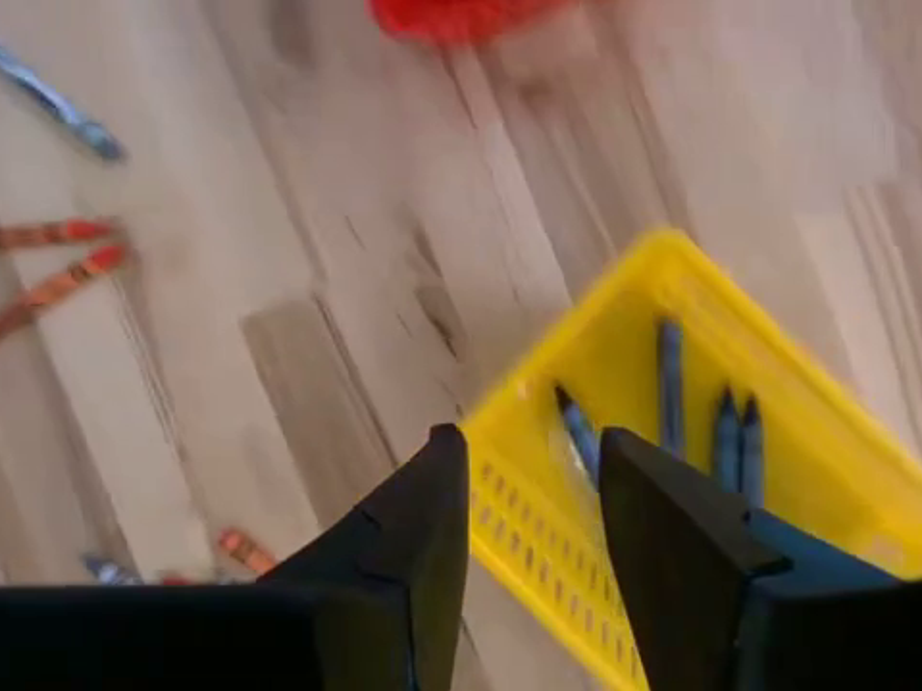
fingertip aim correction toward the yellow basket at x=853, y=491: right: 128 millimeters; down: 76 millimeters
finger-to-orange crayon at x=45, y=295 gap: 261 millimeters
fingertip plane to the bluish crayon at x=576, y=422: 120 millimeters
the bluish crayon at x=576, y=422 side relative to gripper (left/right): right
the yellow basket ahead of fingertips along the gripper's pointing direction: 103 millimeters
